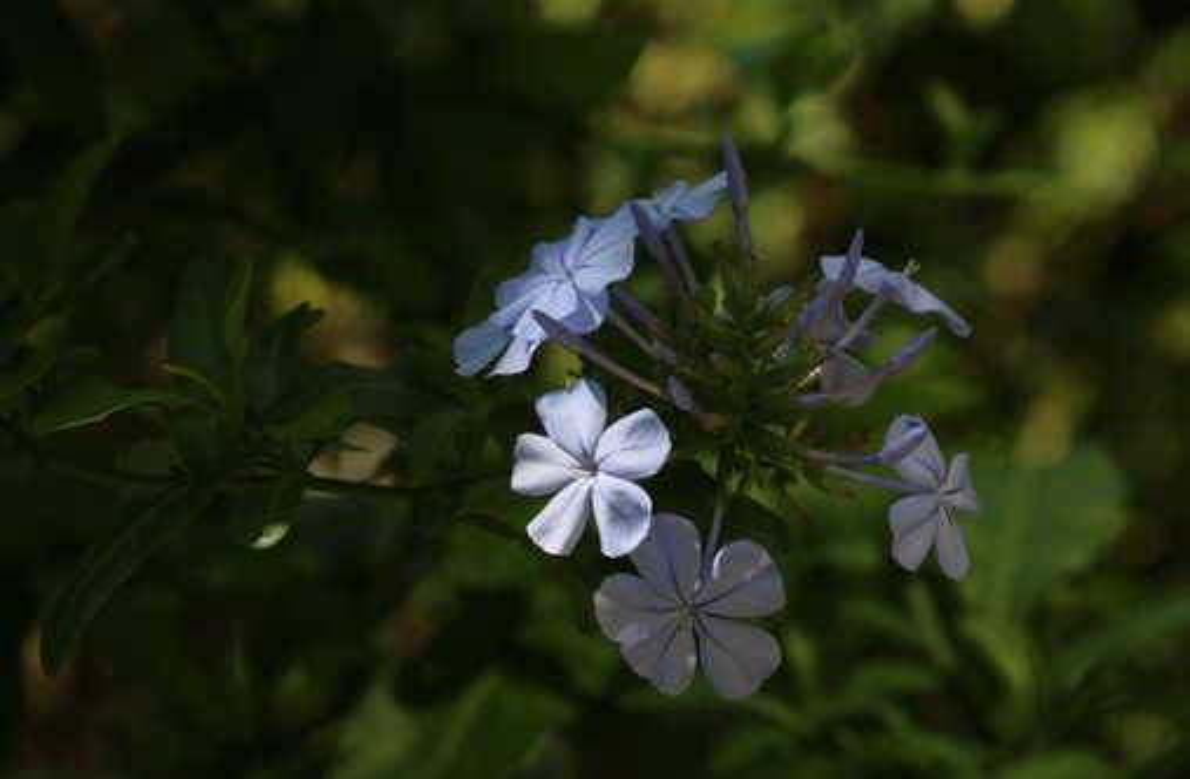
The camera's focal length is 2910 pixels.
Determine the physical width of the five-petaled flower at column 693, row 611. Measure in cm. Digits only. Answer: 2.6
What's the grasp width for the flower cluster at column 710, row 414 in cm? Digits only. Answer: 6.9
